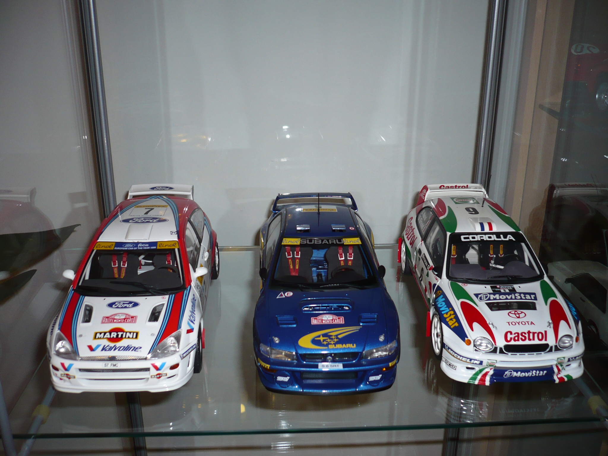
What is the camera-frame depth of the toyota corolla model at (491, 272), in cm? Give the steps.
Edges: (447, 184), (525, 381)
Physical size across the view ≈ 17.2 cm
Size in pixels = √((525 - 447)² + (381 - 184)²) = 212 px
Focal length ≈ 620 px
Depth = focal length · physical size / size in pixels = 620 · 17.2 / 212 = 50.3 cm
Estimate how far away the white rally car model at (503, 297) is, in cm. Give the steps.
Edges: (446, 183), (525, 381)
Physical size across the view ≈ 17.3 cm
Size in pixels = √((525 - 446)² + (381 - 183)²) = 213 px
Depth = focal length · physical size / size in pixels = 620 · 17.3 / 213 = 50.4 cm
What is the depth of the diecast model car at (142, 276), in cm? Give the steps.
Edges: (132, 185), (132, 391)
Physical size across the view ≈ 16.2 cm
Size in pixels = 391 - 185 = 206 px
Depth = focal length · physical size / size in pixels = 620 · 16.2 / 206 = 48.8 cm
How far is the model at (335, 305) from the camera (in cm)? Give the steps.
Edges: (326, 192), (326, 394)
Physical size across the view ≈ 16.1 cm
Size in pixels = 394 - 192 = 202 px
Depth = focal length · physical size / size in pixels = 620 · 16.1 / 202 = 49.4 cm
